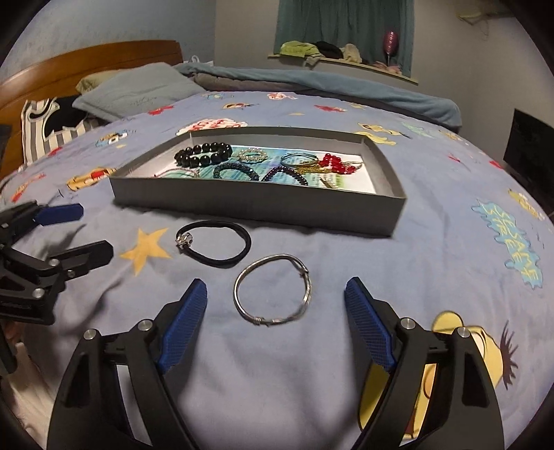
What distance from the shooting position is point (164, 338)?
0.204ft

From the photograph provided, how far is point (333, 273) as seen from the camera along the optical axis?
0.129m

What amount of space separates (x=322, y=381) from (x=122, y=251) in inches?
7.07

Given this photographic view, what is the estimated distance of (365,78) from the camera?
5.517 feet

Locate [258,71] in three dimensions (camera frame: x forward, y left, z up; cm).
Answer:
(102.3, 9.3, 92.4)

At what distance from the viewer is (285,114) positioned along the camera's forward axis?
55.4cm

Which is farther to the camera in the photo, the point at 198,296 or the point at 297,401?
the point at 198,296

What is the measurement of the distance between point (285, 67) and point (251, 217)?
2377mm

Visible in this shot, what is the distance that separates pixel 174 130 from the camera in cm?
42.9

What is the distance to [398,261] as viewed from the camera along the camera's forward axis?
13.1cm

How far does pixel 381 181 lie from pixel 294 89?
42.59 inches

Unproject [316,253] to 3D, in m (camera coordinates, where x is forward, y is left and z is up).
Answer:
(0.142, -0.029, -0.018)

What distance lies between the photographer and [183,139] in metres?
0.318

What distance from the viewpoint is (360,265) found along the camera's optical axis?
0.132m

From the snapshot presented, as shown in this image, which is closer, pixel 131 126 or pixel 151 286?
pixel 151 286

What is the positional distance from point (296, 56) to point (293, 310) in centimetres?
241.5

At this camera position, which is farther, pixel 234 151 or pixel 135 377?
pixel 234 151
